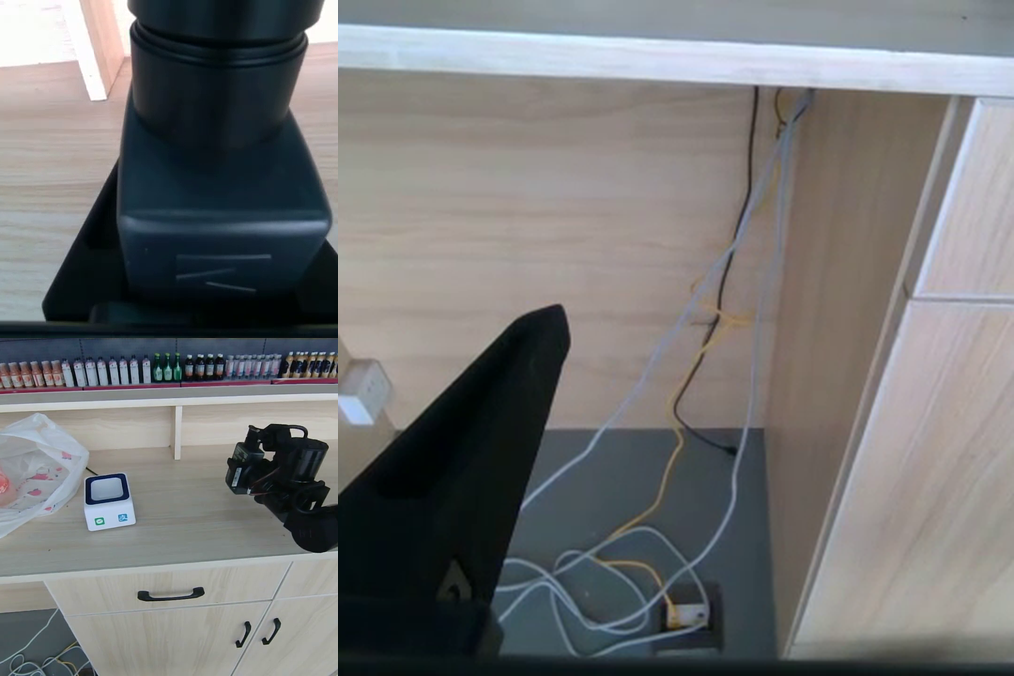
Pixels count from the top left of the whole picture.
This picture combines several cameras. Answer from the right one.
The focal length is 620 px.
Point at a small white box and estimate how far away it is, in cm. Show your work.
Position in the image: (359, 393)
Edge pixels: (348, 422), (379, 361)
Apparent size = sqrt((379 - 348)**2 + (422 - 361)**2) = 68 px
Real size ~ 11.9 cm
Distance from the camera = focal length * real size / apparent size = 620 * 11.9 / 68 = 108.5 cm
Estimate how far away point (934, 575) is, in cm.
72.2
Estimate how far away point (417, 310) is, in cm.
104.5
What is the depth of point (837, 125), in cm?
58.3
